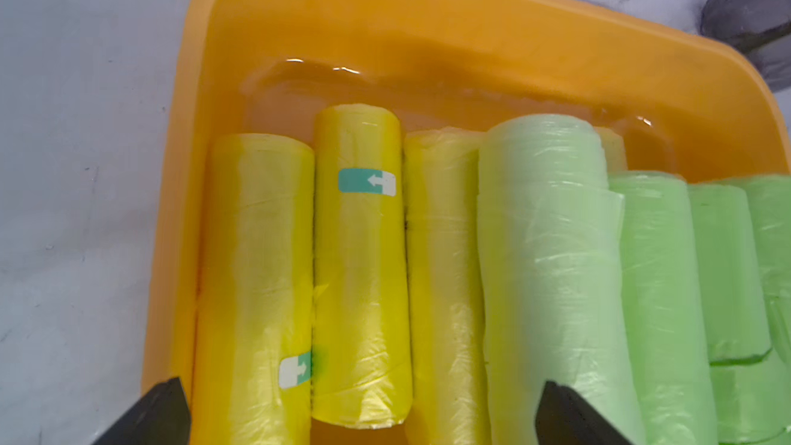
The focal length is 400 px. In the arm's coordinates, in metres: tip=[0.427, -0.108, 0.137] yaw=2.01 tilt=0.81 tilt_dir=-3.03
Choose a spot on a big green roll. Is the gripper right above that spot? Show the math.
Big green roll: pixel (546, 274)
Where the gripper would land: (322, 367)
Error right in the picture ≈ 0.069 m
Error up in the picture ≈ 0.033 m
Picture right, in the arm's axes = (cos(yaw), sin(yaw)) = (cos(2.01), sin(2.01)) = (-0.425, 0.905)
Picture up, in the arm's axes = (-sin(yaw), cos(yaw)) = (-0.905, -0.425)
Move = error right * picture right + error up * picture up = 0.069 * (-0.425, 0.905) + 0.033 * (-0.905, -0.425) = (-0.059, 0.048) m
New position = tip + move = (0.427, -0.108) + (-0.059, 0.048) = (0.368, -0.060) m
Distance to move = sqrt((-0.059)^2 + 0.048^2) = 0.076 m
Lined up (within 0.02 m)? 0.076 >= 0.02, so no
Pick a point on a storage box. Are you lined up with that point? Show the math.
Storage box: pixel (434, 26)
Where the gripper would land: (322, 367)
Error right in the picture ≈ 0.051 m
Error up in the picture ≈ 0.155 m
Picture right, in the arm's axes = (cos(yaw), sin(yaw)) = (cos(2.01), sin(2.01)) = (-0.425, 0.905)
Picture up, in the arm's axes = (-sin(yaw), cos(yaw)) = (-0.905, -0.425)
Move = error right * picture right + error up * picture up = 0.051 * (-0.425, 0.905) + 0.155 * (-0.905, -0.425) = (-0.162, -0.020) m
New position = tip + move = (0.427, -0.108) + (-0.162, -0.020) = (0.265, -0.128) m
Distance to move = sqrt((-0.162)^2 + (-0.020)^2) = 0.163 m
Lined up (within 0.02 m)? 0.163 >= 0.02, so no
